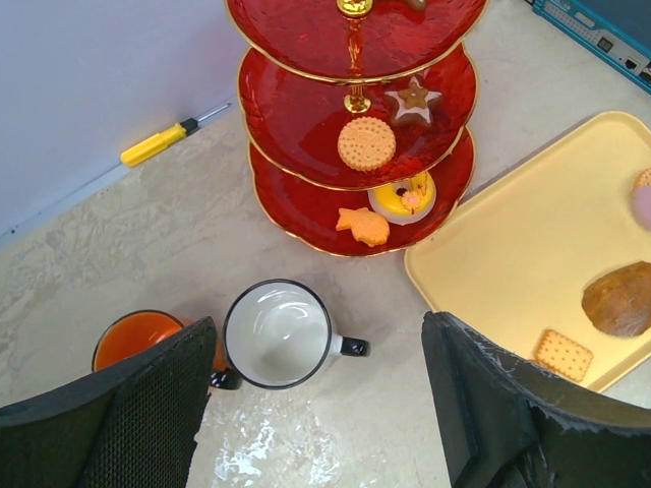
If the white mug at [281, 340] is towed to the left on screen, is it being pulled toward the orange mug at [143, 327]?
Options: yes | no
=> yes
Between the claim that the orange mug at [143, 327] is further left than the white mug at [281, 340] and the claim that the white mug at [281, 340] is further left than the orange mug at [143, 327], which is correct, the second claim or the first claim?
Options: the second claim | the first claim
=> the first claim
